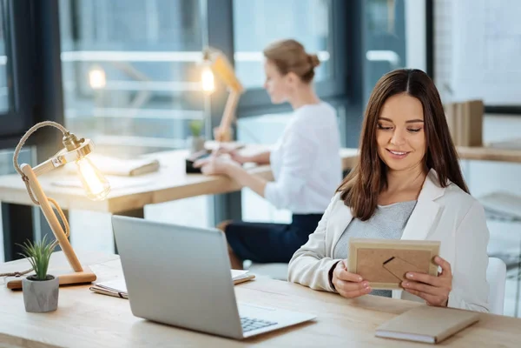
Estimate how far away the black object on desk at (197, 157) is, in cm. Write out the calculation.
Opposite edges: (186, 173), (211, 150)
Real span ~ 15.8 cm
Apparent span = sqrt((211 - 186)**2 + (173 - 150)**2) = 34 px
Focal length ~ 900 px
Depth = focal length * real span / apparent span = 900 * 15.8 / 34 = 418.2 cm
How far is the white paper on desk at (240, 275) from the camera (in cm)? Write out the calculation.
Opposite edges: (231, 275), (248, 275)
Real span ~ 4.5 cm
Apparent span = 248 - 231 = 17 px
Depth = focal length * real span / apparent span = 900 * 4.5 / 17 = 238.2 cm
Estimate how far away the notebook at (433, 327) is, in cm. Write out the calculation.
Opposite edges: (375, 335), (479, 317)
Real span ~ 22.6 cm
Apparent span = sqrt((479 - 375)**2 + (335 - 317)**2) = 106 px
Depth = focal length * real span / apparent span = 900 * 22.6 / 106 = 191.9 cm
